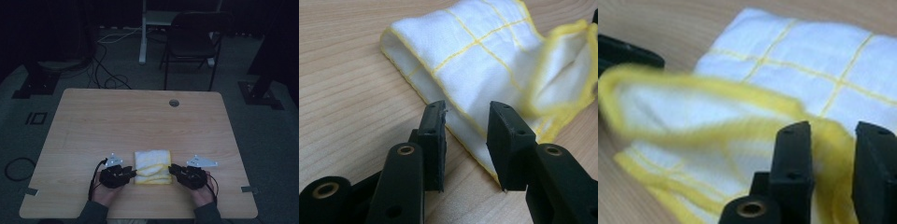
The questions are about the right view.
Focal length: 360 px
Between the point at 705,140 and the yellow hem located at 831,138, the one that comes first in depth is the yellow hem located at 831,138.
The point at 838,115 has a depth from the camera of 15.5 centimeters.
The camera sees the point at 711,166 at a depth of 15.6 centimeters.
The depth of the point at 876,57 exceeds that of the point at 736,101 by 2.1 centimeters.
The distance between the lens and the point at 877,80 is 15.3 centimeters.
Measured point to point, the yellow hem located at 831,138 and the point at 711,166 are 6.2 centimeters apart.
Straight-line distance, the point at 876,57 to the point at 695,7: 19.6 centimeters.
distance from the point at 736,101 to the point at 877,80 is roughly 6.3 centimeters
